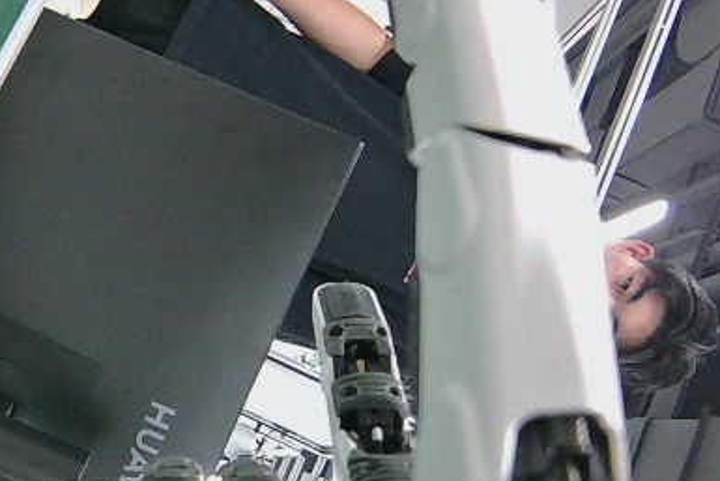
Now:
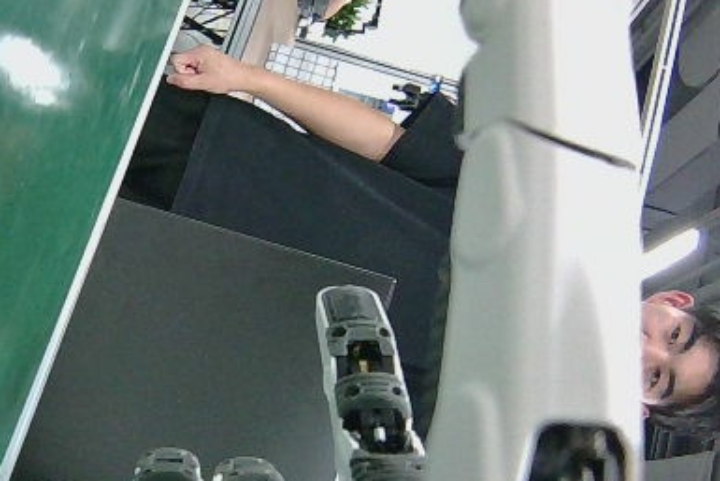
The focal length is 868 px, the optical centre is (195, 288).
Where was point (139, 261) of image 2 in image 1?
[105, 98]
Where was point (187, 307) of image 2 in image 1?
[149, 152]
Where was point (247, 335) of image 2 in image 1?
[206, 187]
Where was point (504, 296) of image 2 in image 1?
moved
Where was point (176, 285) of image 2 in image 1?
[140, 127]
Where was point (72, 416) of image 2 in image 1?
[18, 250]
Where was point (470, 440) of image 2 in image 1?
on the gripper
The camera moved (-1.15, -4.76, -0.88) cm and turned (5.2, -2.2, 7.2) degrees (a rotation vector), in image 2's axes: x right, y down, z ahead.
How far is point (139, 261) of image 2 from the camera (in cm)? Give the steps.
Match in image 1: (105, 98)
Lens distortion: small
Without the rotation = (105, 98) rotated by (-5.2, 2.2, -7.2) degrees = (122, 190)
Shift in y = 190 - 261 = -71 px
Pixels from centre = 190 - 288 = -98 px
Depth = (focal length * move down - pixels from centre * move ahead) / shift = (868 * (-4.76) - (-98) * (-0.88)) / (-71) = (-4131.68 - 86.24) / (-71) = -4217.92 / (-71) = 59.4 cm
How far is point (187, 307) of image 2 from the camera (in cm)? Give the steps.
Match in image 1: (149, 152)
Lens distortion: small
Without the rotation = (149, 152) rotated by (-5.2, 2.2, -7.2) degrees = (171, 236)
Shift in y = 236 - 307 = -71 px
Pixels from centre = 236 - 288 = -52 px
Depth = (focal length * move down - pixels from centre * move ahead) / shift = (868 * (-4.76) - (-52) * (-0.88)) / (-71) = (-4131.68 - 45.76) / (-71) = -4177.44 / (-71) = 58.8 cm
